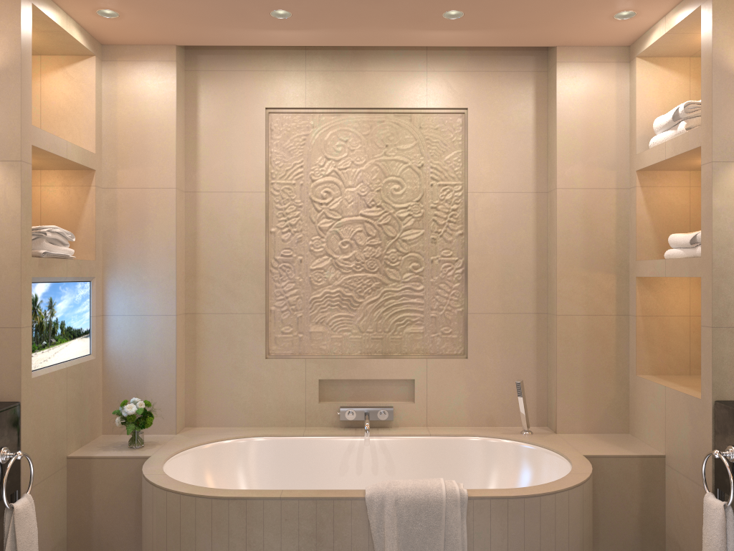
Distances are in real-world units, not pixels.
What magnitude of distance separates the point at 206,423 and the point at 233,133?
1534 mm

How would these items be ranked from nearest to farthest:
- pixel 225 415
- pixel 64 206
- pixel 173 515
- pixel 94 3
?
pixel 173 515, pixel 94 3, pixel 64 206, pixel 225 415

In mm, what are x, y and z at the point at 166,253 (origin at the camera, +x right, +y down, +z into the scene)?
(-1009, -110, 3200)

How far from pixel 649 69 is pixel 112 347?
3013 millimetres

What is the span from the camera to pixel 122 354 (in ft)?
10.5

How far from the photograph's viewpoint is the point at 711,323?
8.09 ft

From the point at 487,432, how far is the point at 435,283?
0.81 meters

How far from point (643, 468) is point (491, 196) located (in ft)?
4.90

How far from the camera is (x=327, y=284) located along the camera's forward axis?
11.1 feet

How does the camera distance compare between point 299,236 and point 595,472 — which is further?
point 299,236

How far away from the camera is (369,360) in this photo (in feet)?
11.0

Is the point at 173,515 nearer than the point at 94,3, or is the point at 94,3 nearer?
the point at 173,515

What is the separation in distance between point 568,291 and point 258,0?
2001 millimetres

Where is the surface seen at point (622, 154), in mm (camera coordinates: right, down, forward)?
(1293, -611, 3217)

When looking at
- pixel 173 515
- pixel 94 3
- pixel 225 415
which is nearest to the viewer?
pixel 173 515

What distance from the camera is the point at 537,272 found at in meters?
3.37

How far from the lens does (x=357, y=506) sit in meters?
2.30

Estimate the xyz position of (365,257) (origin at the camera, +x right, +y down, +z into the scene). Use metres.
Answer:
(-0.01, -0.09, 3.38)

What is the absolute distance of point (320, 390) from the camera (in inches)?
134

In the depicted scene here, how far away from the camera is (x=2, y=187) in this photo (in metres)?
2.44

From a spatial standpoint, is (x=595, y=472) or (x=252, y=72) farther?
(x=252, y=72)

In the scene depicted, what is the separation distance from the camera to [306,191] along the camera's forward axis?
3386mm

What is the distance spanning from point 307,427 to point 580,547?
4.80 feet
